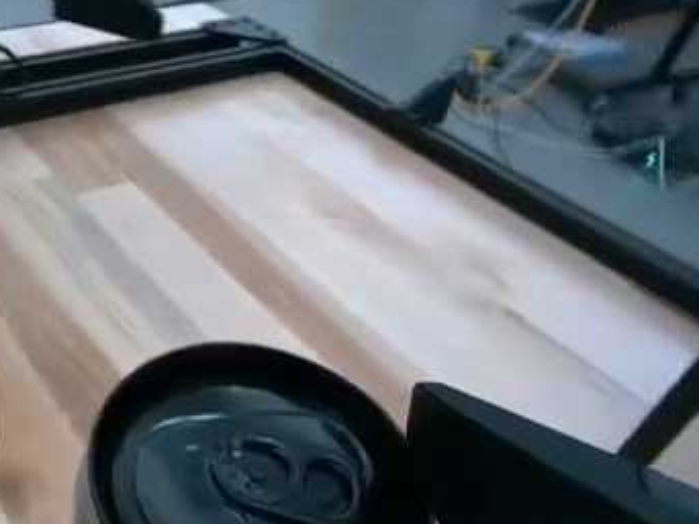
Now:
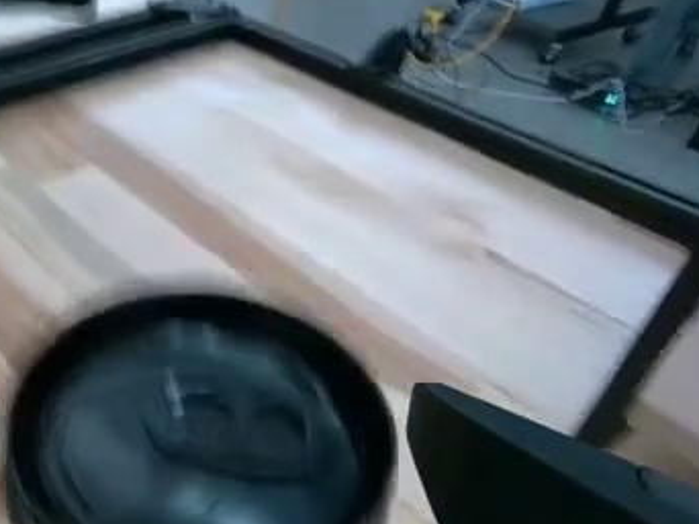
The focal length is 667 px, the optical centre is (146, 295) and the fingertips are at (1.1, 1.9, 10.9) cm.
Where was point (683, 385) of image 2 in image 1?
[691, 467]
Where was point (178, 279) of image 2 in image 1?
[205, 305]
